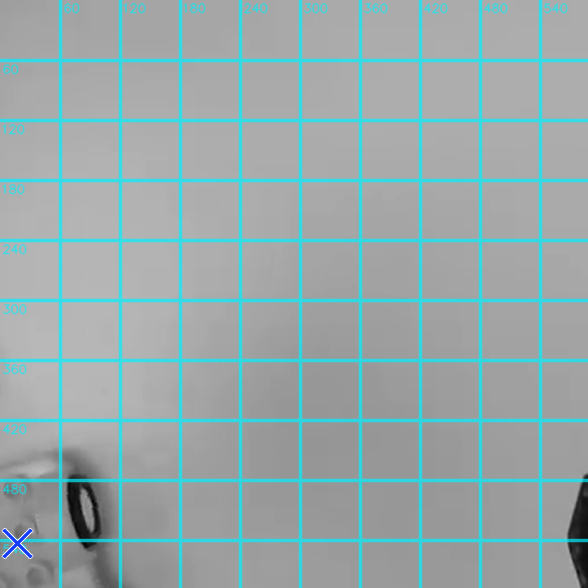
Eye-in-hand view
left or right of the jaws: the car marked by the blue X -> left
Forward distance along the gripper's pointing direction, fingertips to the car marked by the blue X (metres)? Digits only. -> 0.100
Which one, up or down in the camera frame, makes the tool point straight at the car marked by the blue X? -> down
